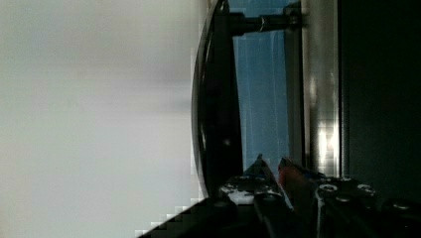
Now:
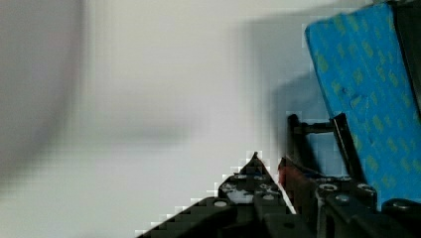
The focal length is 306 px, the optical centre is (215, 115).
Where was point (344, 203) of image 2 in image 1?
on the gripper
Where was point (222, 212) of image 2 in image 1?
on the gripper
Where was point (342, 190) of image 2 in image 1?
on the gripper
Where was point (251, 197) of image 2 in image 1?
on the gripper
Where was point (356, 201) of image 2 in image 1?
on the gripper
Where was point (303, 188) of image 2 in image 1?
on the gripper
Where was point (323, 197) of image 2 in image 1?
on the gripper
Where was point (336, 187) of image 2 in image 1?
on the gripper
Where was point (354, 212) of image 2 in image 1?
on the gripper
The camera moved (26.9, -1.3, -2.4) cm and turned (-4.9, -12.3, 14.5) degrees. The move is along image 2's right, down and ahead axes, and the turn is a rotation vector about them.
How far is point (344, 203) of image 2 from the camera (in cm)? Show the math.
Match in image 1: it moves with the camera, so can't triangulate
Estimated depth ≈ 11.1 cm
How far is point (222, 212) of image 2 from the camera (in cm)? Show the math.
Match in image 1: it moves with the camera, so can't triangulate
Estimated depth ≈ 10.5 cm
